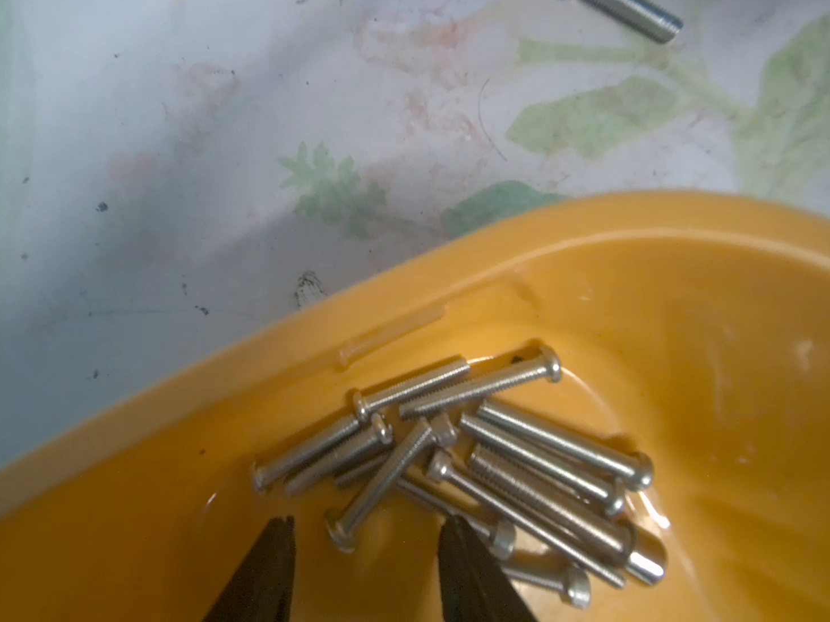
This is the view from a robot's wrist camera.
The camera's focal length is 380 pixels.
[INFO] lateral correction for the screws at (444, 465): right
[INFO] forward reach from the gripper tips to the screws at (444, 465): 0.8 cm
